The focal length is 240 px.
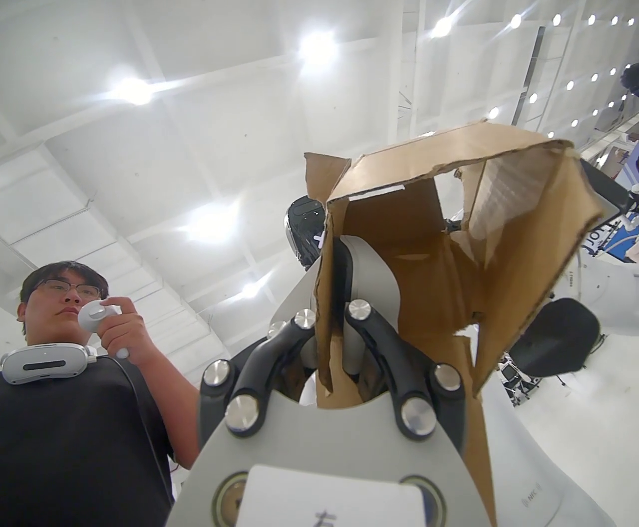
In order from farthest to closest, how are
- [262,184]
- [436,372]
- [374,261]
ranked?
[262,184] → [374,261] → [436,372]

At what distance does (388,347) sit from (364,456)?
0.104ft

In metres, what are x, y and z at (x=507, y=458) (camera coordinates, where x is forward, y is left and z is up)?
(0.338, -0.270, -0.319)

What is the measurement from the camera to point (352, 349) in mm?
87

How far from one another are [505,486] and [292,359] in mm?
465

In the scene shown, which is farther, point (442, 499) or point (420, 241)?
point (420, 241)

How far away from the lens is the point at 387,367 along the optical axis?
7.1 centimetres

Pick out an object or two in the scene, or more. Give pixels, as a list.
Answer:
- carton [450,225]

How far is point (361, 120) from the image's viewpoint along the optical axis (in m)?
3.494

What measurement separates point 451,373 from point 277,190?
373.4 cm

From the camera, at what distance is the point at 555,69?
13.259 feet

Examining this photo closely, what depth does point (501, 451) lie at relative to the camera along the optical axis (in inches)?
13.64

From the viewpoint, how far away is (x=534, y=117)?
4.594 m

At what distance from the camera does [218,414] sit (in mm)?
61

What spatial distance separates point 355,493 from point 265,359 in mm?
41

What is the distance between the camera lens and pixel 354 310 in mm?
87

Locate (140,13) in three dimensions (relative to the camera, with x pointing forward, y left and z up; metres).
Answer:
(2.057, 1.901, 2.353)

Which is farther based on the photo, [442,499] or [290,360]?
[290,360]
